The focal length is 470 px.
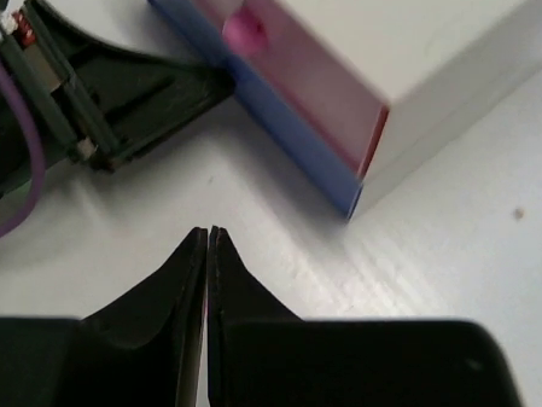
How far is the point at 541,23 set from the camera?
7.52 inches

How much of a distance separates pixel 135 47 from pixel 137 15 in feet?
0.10

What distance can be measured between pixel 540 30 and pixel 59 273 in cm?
29.1

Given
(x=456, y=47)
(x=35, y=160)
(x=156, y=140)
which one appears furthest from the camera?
(x=156, y=140)

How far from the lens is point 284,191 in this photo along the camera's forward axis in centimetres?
30.3

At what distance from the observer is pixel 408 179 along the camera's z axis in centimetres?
30.0

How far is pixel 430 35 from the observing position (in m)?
0.15

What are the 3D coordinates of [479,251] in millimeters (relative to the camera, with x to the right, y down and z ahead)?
(120, 28, 285)

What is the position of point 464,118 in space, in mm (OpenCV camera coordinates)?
(102, -45, 258)

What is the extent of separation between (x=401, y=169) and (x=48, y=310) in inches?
9.11

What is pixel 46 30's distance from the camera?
0.24 meters

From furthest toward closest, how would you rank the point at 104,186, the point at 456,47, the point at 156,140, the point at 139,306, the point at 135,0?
the point at 135,0 > the point at 104,186 > the point at 156,140 > the point at 456,47 > the point at 139,306

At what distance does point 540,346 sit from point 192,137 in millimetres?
238

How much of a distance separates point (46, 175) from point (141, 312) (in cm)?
27.6

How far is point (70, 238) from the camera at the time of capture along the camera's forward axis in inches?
12.00

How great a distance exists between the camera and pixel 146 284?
0.314 feet

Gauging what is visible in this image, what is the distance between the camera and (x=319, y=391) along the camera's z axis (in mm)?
32

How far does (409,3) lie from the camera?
149 millimetres

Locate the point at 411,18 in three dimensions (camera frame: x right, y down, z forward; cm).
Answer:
(4.3, -5.7, 14.8)

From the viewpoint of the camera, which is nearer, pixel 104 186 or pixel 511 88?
pixel 511 88

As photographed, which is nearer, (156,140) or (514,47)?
(514,47)

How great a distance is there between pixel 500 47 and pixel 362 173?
0.228ft

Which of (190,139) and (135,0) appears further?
(135,0)
